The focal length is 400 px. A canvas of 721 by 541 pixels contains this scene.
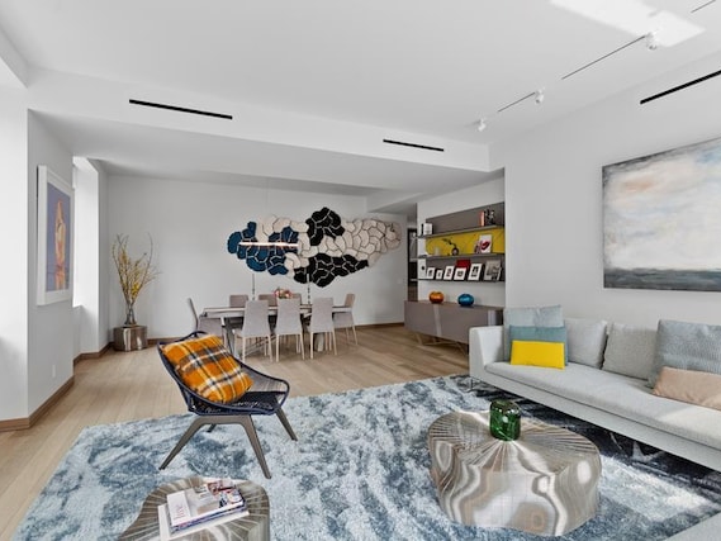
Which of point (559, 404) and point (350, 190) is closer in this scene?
point (559, 404)

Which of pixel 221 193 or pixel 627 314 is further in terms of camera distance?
pixel 221 193

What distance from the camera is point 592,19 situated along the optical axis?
2.69 metres

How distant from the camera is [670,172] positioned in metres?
3.30

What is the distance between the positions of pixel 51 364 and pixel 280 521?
2994 mm

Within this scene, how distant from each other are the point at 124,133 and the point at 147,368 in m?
2.88

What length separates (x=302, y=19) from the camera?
2.67 m

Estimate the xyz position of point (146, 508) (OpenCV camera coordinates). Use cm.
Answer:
(-75, 83, 141)

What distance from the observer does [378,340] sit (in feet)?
23.4

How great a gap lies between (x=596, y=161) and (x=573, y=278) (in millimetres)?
1184

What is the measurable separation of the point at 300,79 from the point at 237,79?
54 cm

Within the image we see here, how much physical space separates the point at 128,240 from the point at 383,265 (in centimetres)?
484

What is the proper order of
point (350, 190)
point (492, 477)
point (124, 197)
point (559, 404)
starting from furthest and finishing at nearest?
point (350, 190)
point (124, 197)
point (559, 404)
point (492, 477)

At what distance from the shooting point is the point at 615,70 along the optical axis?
3343 millimetres

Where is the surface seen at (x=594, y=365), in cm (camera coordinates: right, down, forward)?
(200, 81, 341)

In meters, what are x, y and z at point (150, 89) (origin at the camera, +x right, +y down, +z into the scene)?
(-1.86, -1.60, 3.56)

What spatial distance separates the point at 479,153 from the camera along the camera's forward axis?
524 cm

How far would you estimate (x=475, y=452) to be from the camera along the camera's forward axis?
199cm

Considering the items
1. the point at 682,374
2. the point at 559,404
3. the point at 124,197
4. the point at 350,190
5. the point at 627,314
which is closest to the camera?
the point at 682,374

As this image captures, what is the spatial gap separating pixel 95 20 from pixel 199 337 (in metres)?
2.22

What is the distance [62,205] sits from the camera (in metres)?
3.84

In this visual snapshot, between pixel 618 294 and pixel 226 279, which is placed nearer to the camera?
pixel 618 294

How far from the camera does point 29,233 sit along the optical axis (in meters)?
3.20
